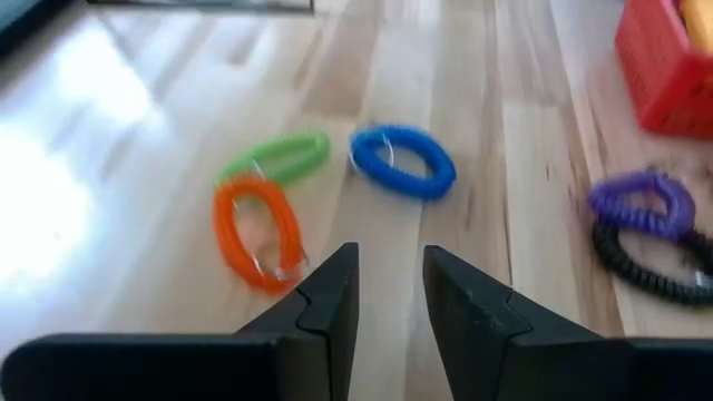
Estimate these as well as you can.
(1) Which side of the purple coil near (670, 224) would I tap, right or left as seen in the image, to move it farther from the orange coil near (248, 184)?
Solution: left
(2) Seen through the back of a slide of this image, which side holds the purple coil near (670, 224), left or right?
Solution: left
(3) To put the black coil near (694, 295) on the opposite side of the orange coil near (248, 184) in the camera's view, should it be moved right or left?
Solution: left
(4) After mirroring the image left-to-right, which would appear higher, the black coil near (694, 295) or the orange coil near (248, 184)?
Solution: the orange coil
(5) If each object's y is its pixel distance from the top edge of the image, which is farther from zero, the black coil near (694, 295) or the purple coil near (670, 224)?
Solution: the black coil
